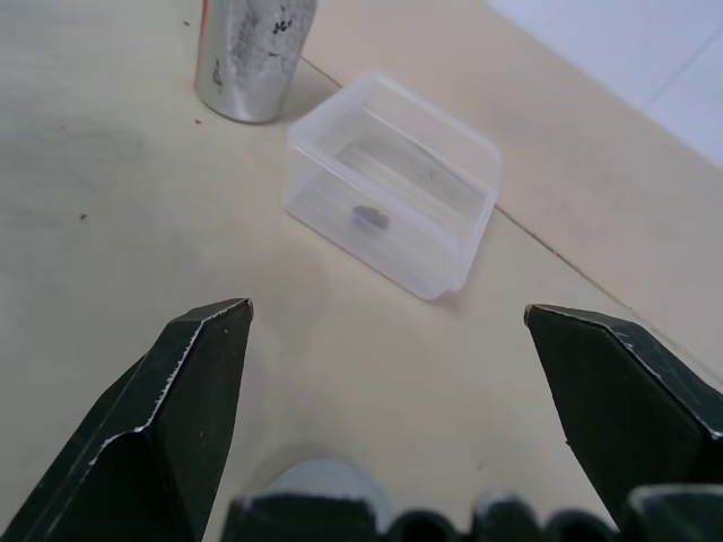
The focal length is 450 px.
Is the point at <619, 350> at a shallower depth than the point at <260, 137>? Yes
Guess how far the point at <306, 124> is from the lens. Roughly 22.4 centimeters from the viewpoint.
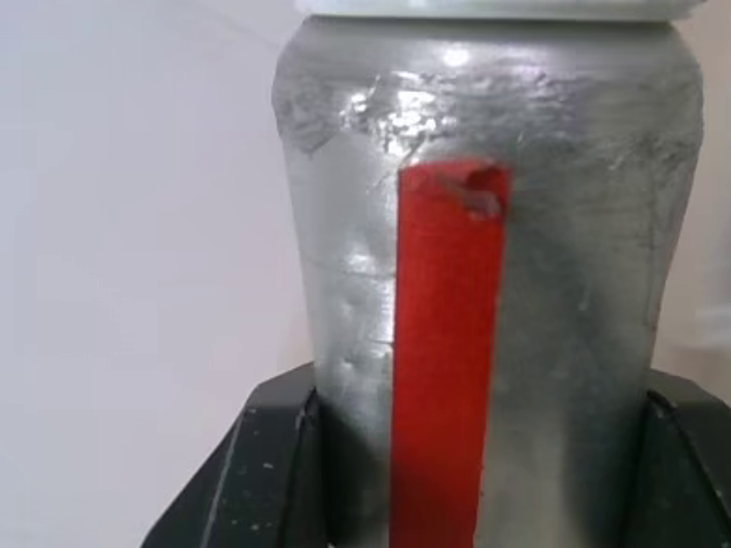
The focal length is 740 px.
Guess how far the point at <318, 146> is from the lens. Roughly 7.0 centimeters from the viewpoint.
